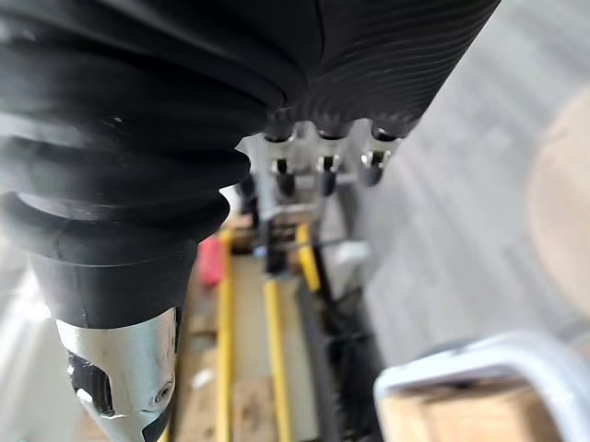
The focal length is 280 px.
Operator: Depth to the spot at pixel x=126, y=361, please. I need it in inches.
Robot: About 2.8 inches
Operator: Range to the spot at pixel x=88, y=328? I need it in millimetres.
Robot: About 64 millimetres
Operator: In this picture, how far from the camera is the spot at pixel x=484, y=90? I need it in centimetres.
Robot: About 84.0 centimetres
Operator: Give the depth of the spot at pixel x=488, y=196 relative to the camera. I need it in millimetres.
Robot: About 857 millimetres
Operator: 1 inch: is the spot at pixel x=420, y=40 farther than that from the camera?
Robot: Yes
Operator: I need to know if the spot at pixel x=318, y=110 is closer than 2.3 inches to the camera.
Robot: No
